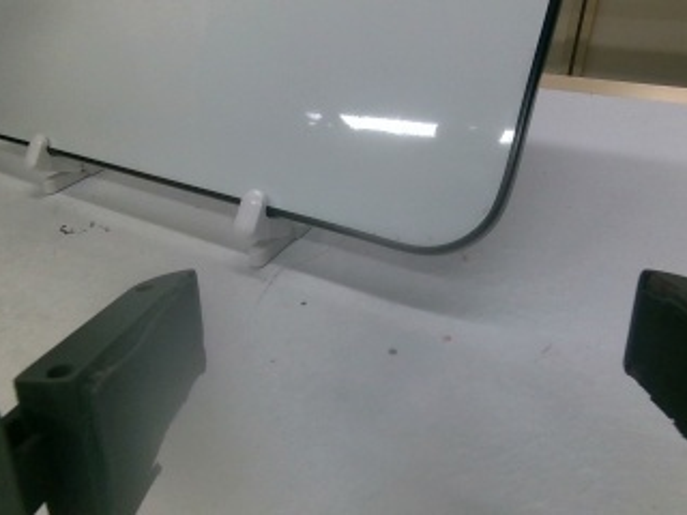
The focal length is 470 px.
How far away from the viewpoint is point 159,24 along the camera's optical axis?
0.804 feet

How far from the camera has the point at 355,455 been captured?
144mm

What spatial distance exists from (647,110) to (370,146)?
0.815 feet

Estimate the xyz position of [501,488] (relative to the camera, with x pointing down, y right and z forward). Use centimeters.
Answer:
(6.7, 4.6, 13.2)

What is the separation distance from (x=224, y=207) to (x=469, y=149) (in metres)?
0.148

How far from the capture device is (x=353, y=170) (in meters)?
0.190

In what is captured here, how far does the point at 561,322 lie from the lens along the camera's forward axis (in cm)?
17.7

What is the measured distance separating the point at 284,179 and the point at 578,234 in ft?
0.465

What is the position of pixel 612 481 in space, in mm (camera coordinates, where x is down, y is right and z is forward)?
(65, 78, 129)

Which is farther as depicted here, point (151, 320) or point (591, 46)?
point (591, 46)

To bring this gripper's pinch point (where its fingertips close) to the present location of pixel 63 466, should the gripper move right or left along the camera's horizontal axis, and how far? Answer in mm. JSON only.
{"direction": "left", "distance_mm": 51}

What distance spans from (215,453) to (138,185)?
200 mm

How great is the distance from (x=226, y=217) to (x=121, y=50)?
4.19 inches

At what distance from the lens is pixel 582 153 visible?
27.8cm

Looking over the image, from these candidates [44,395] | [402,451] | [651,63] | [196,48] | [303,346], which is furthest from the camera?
[651,63]

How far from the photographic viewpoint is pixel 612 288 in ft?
0.620

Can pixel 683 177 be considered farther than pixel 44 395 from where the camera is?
Yes

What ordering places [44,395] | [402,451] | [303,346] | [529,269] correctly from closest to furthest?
[44,395], [402,451], [303,346], [529,269]

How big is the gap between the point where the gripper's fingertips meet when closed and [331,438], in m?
0.065

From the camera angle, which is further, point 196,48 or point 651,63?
point 651,63

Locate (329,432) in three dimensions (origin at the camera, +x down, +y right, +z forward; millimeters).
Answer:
(57, -4, 151)

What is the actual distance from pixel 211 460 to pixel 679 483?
0.456 ft

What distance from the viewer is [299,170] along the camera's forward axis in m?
0.201

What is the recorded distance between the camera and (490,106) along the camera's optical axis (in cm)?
16.8

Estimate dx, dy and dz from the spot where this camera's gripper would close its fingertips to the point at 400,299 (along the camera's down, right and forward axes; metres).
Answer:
(0.009, 0.009, 0.084)

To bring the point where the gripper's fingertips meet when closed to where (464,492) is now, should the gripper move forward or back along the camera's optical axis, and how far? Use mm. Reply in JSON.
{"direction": "forward", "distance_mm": 20}

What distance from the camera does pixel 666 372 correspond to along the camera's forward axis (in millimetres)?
82
